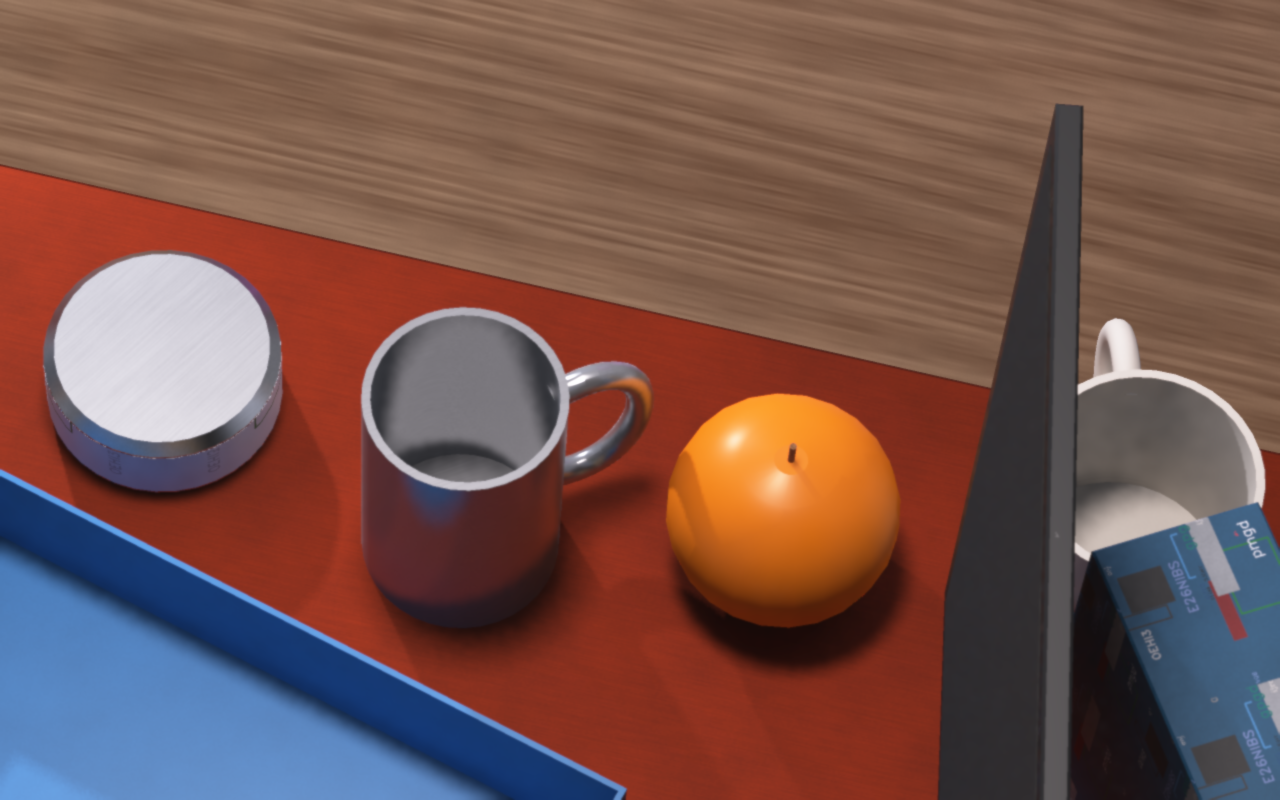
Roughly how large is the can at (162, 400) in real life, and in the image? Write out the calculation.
Real size ≈ 8.8 cm
Endpoints: (162, 250), (162, 491)
Apparent size = 491 − 250 = 241 px
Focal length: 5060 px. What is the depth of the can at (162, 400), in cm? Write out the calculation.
Distance from the camera = focal length × real size / apparent size = 5060 × 8.8 / 241 = 184.8 cm
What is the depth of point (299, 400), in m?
1.841
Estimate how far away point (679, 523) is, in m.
1.767
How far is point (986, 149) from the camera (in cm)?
276.7
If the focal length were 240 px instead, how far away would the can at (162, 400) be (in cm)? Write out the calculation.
Distance from the camera = focal length × real size / apparent size = 240 × 8.8 / 241 = 8.8 cm
